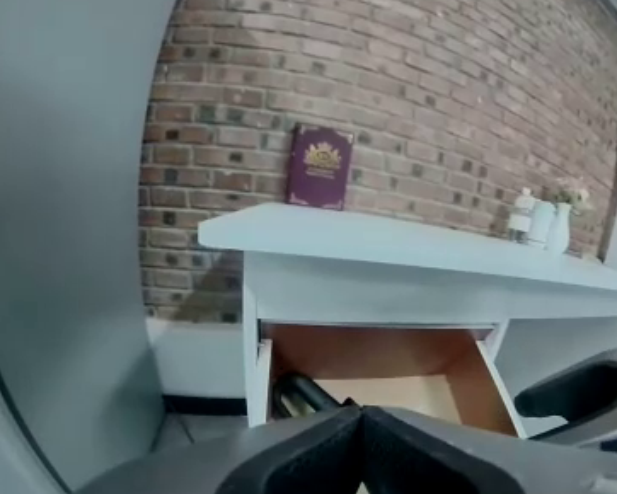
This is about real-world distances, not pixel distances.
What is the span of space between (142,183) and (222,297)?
41.1 centimetres

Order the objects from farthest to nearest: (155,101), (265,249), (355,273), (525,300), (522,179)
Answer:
(522,179) → (155,101) → (525,300) → (355,273) → (265,249)

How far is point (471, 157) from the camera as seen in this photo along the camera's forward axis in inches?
30.58

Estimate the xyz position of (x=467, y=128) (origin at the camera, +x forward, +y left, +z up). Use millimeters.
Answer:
(756, -532, 432)

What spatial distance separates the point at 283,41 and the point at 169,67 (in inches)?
12.97

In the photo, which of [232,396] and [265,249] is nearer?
[265,249]

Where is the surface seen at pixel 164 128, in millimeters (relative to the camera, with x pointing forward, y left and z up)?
(691, 414, 336)

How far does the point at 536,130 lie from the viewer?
0.77 metres

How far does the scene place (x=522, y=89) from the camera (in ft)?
2.40

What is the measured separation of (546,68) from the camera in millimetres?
716

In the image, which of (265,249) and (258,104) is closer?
(265,249)

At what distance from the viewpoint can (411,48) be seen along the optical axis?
2.261 ft

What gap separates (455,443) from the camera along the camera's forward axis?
0.05 metres

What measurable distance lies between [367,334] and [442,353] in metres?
0.13

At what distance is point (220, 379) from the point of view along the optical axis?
822 mm

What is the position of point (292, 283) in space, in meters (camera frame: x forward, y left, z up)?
(0.235, 0.015, -0.033)

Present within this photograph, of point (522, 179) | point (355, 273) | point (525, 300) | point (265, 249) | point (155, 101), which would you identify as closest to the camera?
point (265, 249)

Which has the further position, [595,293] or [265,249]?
[595,293]

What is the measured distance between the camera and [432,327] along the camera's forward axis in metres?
0.26

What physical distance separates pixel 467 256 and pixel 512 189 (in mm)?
934

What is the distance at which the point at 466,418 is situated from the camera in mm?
280

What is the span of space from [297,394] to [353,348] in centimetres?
9.3

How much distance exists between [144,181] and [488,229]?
117.1 cm
